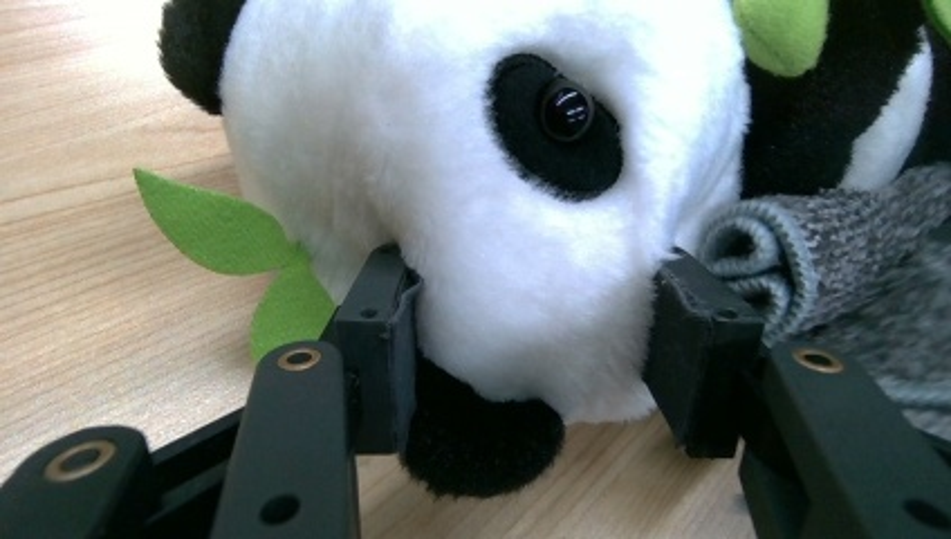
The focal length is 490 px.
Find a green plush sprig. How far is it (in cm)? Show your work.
Pixel: (218, 230)
Opposite edges: (206, 268), (275, 217)
Span in pixels = sqrt((275 - 206)^2 + (268 - 217)^2) = 86 px
Actual span ≈ 2.3 cm
Depth = focal length * actual span / span in pixels = 490 * 2.3 / 86 = 13.1 cm
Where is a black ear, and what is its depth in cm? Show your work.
Pixel: (483, 445)
Opposite edges: (456, 495), (490, 402)
Span in pixels = sqrt((490 - 456)^2 + (495 - 402)^2) = 99 px
Actual span ≈ 2.1 cm
Depth = focal length * actual span / span in pixels = 490 * 2.1 / 99 = 10.4 cm
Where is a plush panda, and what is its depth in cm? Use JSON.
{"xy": [510, 138], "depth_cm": 9.8}
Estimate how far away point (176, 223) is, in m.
0.125
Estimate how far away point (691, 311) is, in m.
0.073
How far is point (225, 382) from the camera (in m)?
0.128
